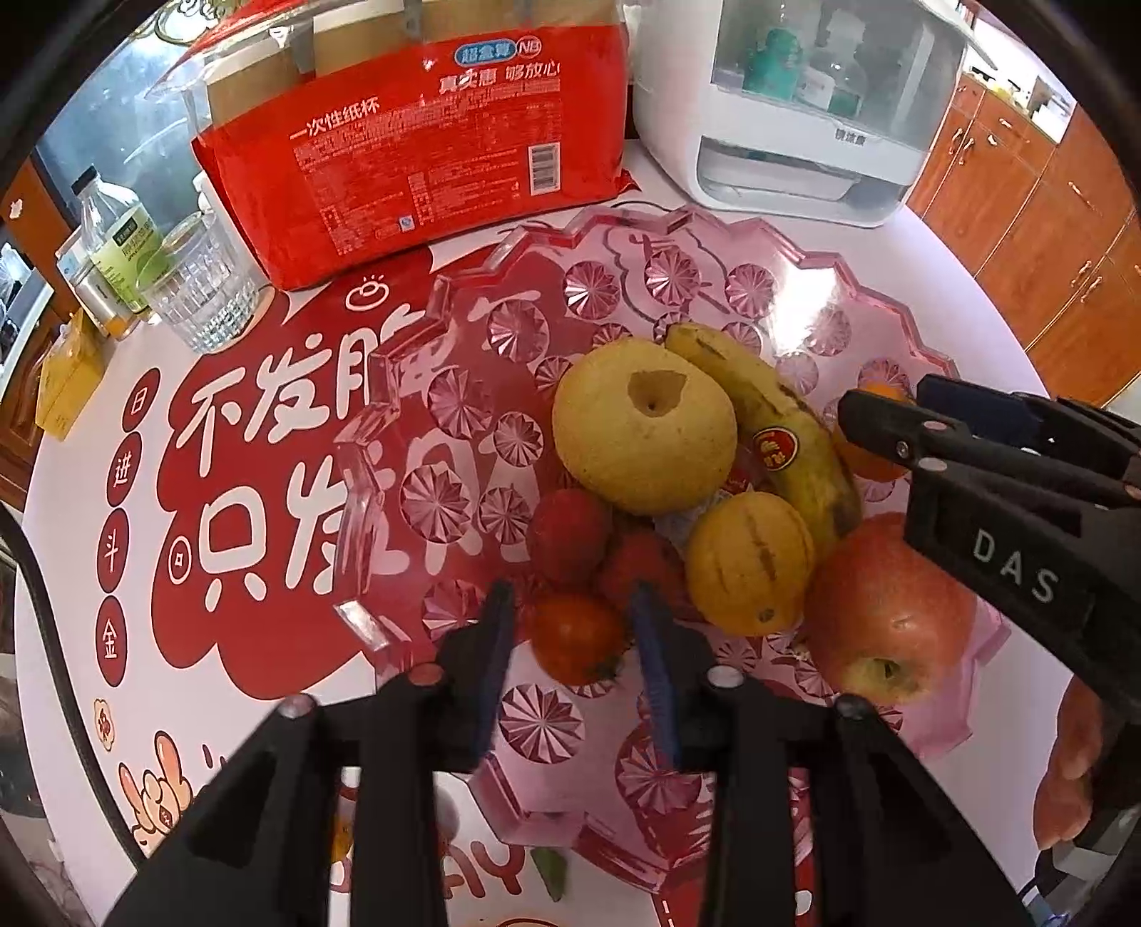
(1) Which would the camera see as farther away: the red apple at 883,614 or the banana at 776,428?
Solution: the banana
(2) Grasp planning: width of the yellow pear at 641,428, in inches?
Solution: 2.8 inches
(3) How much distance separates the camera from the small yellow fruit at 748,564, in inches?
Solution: 5.2 inches
